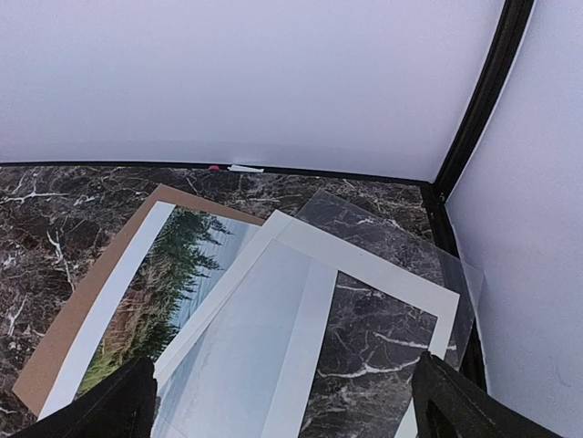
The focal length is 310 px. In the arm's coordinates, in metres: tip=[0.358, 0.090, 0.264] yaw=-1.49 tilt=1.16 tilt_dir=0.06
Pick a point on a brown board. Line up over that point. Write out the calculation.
Brown board: at (33, 385)
Spot straight below the gripper: (272, 423)
Error right in the picture ≈ -0.314 m
Error up in the picture ≈ -0.007 m, ignoring height (the point only appears above the landing spot because of the viewpoint)
Picture right, in the arm's axes = (cos(yaw), sin(yaw)) = (cos(-1.49), sin(-1.49)) = (0.081, -0.997)
Picture up, in the arm's axes = (-sin(yaw), cos(yaw)) = (0.997, 0.081)
Move = error right × picture right + error up × picture up = -0.314 × (0.081, -0.997) + (-0.007) × (0.997, 0.081) = (-0.032, 0.312) m
Goal = tip + move = (0.358, 0.090) + (-0.032, 0.312) = (0.326, 0.402) m
Distance to move = √((-0.032)² + 0.312²) = 0.314 m
Lined up already (within 0.02 m)? 0.314 ≥ 0.02, so no
